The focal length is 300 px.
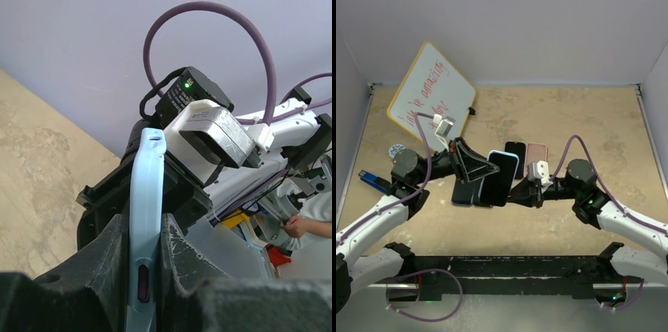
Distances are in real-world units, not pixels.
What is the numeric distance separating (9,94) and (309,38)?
2.211 ft

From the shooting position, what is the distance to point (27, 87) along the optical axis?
72.6cm

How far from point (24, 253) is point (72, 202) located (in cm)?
15.1

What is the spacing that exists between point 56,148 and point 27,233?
0.231 meters

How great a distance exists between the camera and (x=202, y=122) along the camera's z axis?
207 mm

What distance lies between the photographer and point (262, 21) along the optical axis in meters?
0.649

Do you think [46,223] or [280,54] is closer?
[46,223]

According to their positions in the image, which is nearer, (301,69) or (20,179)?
(20,179)

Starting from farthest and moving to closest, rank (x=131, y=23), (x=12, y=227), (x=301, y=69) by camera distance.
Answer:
(x=301, y=69), (x=131, y=23), (x=12, y=227)

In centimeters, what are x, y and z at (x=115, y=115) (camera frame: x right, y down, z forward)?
(-13.0, -13.0, 76.2)

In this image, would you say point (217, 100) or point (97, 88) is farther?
point (97, 88)

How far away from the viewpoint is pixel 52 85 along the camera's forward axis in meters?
0.724

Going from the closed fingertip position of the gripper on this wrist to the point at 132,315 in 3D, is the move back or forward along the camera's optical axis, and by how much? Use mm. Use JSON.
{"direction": "back", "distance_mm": 42}

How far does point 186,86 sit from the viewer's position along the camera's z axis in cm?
27.6

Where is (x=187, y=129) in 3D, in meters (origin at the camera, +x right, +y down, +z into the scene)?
(0.016, -0.027, 0.216)

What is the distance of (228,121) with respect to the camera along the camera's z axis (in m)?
0.202

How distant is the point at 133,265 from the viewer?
103 mm

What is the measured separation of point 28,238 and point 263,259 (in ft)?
2.685

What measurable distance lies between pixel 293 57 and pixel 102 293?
2.466 ft

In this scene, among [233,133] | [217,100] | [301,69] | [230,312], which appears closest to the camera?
[230,312]

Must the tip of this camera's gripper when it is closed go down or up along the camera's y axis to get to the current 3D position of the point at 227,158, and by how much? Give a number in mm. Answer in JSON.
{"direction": "up", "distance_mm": 31}

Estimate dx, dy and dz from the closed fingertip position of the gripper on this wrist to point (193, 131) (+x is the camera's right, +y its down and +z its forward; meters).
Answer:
(0.029, -0.050, 0.062)

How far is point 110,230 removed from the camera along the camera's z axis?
0.372 ft

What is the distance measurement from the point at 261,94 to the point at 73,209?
1.671 ft

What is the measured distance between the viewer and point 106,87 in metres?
0.725

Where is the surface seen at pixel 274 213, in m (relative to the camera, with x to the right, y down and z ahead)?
(0.524, 0.230, 1.444)

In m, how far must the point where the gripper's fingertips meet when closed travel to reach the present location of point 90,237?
0.128
